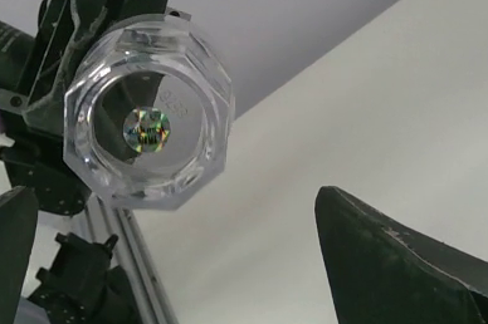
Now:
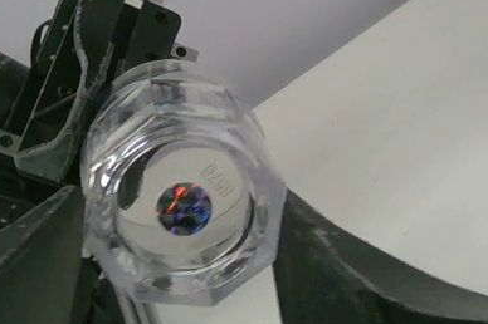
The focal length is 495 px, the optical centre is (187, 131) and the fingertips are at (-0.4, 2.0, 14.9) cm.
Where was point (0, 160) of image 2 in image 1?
[14, 124]
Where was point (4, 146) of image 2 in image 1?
[14, 106]
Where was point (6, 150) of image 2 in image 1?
[16, 109]
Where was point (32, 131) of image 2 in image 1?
[38, 90]
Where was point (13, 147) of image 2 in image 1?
[22, 106]
